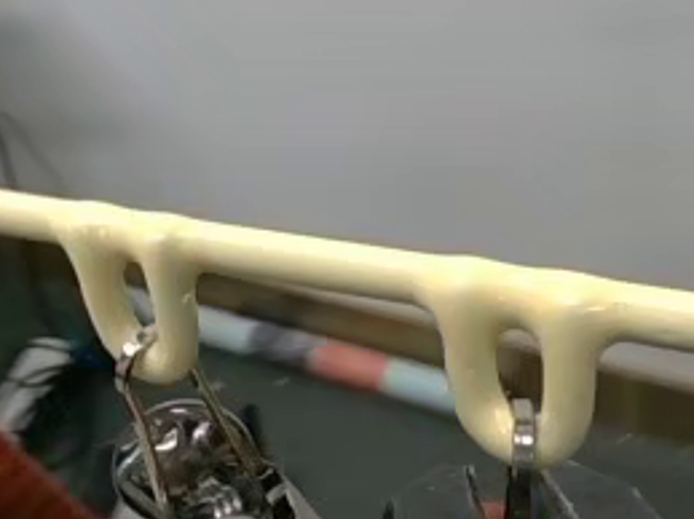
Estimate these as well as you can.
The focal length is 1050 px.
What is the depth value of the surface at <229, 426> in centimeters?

12.2

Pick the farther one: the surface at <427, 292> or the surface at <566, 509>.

surface at <427, 292>

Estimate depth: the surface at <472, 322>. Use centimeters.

10.2

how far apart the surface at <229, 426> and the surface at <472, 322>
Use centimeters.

3.5

